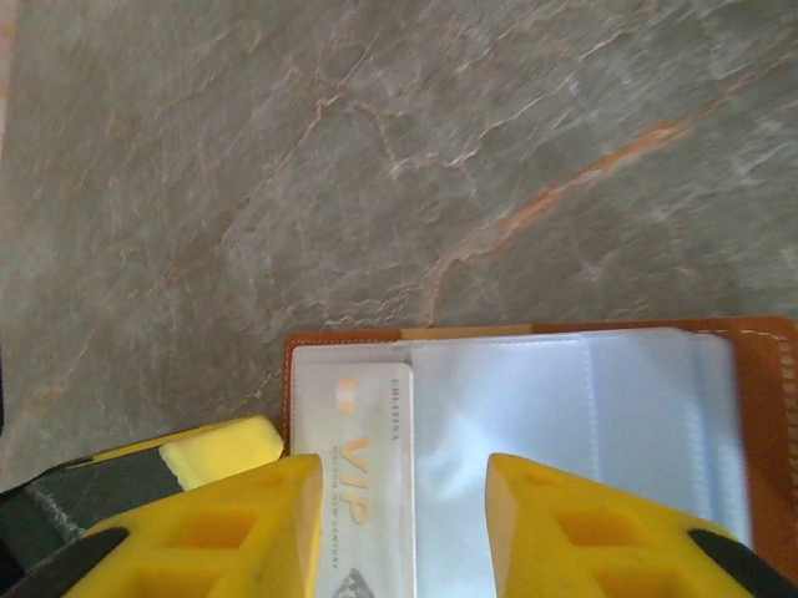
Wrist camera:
Q1. Say whether the plain pale credit card at (353, 408) is less than 200 millimeters from the pincer tips.
A1. yes

